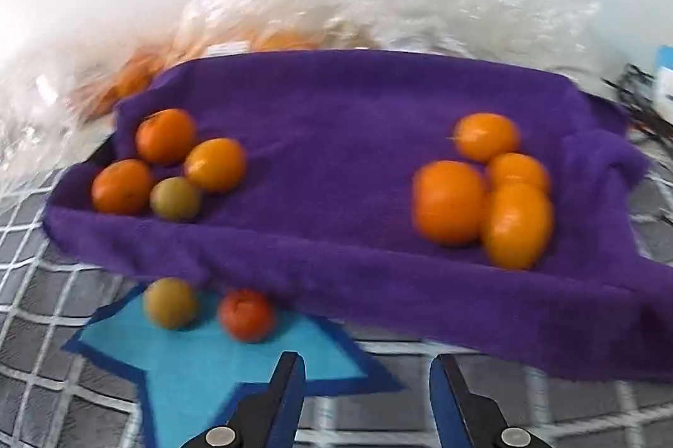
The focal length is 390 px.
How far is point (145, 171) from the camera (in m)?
0.210
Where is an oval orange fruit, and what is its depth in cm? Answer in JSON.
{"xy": [517, 225], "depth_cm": 15.9}
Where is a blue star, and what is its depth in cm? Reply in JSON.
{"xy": [207, 372], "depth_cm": 15.5}
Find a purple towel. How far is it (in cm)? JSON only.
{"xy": [332, 139], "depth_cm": 24.7}
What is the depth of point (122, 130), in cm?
23.1
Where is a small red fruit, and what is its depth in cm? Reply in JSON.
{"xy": [245, 314], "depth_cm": 15.3}
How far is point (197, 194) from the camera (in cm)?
20.4
